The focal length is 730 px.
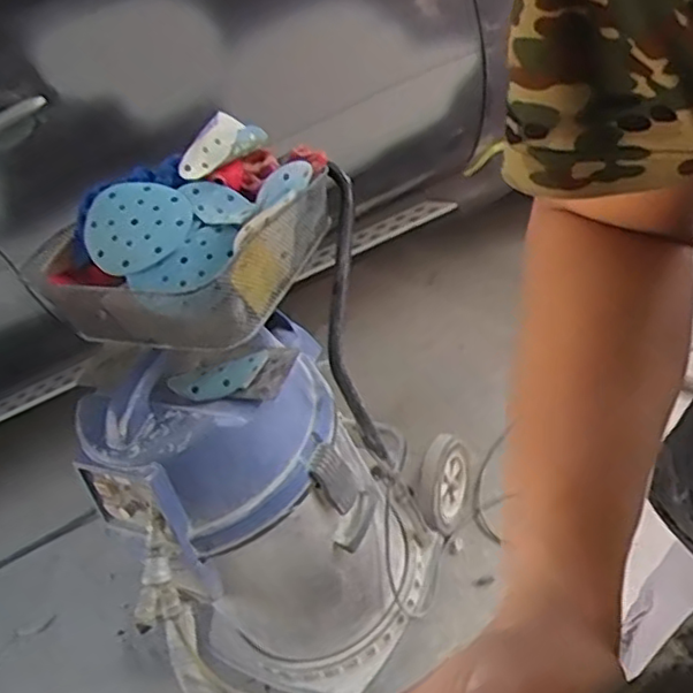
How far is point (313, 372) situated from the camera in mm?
1057

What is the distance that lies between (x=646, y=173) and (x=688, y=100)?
0.130 ft

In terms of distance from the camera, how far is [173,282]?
0.90 metres

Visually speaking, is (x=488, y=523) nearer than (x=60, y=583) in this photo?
Yes

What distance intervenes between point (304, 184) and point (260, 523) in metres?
0.45

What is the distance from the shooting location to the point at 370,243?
1710 millimetres

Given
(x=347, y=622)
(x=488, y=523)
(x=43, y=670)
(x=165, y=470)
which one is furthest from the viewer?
(x=43, y=670)

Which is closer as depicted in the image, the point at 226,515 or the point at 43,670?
the point at 226,515

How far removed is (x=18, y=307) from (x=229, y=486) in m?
0.89

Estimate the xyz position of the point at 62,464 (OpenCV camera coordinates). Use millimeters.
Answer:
(-723, 301, 1860)

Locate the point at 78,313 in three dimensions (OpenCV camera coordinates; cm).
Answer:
(-37.2, -4.6, 101.5)

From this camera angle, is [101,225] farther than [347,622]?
No

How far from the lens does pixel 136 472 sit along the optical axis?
0.93 m

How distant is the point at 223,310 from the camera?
88.7 cm

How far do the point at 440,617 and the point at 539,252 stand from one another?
1096mm

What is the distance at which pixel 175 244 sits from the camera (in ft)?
3.01

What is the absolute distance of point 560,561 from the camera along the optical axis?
272mm

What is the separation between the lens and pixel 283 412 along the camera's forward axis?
3.260ft

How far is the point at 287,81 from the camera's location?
137.9 centimetres

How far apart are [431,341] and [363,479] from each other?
27.18 inches

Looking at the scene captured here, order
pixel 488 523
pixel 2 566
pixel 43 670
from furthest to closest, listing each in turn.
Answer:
pixel 2 566 > pixel 43 670 > pixel 488 523

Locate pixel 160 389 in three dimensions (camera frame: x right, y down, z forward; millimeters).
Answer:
(-261, 61, 1023)

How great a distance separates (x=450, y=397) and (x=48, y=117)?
105.3 centimetres
